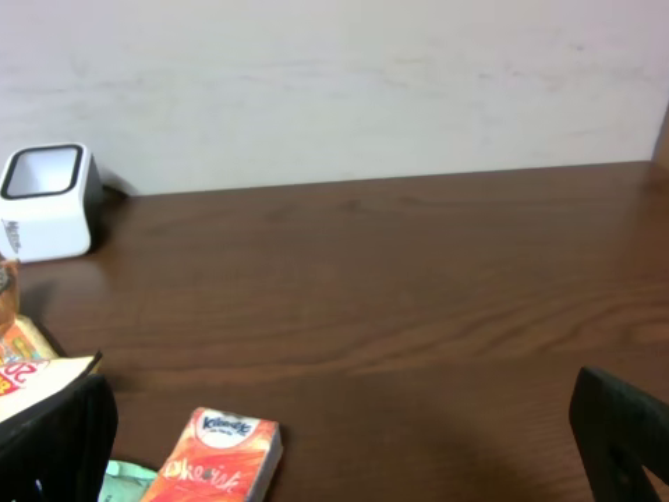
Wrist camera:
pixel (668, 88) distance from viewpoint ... 60 centimeters.
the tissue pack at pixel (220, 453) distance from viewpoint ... 24 centimeters.
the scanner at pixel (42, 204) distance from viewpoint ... 44 centimeters.
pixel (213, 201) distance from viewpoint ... 57 centimeters.
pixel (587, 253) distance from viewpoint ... 45 centimeters.
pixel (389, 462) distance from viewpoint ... 26 centimeters.
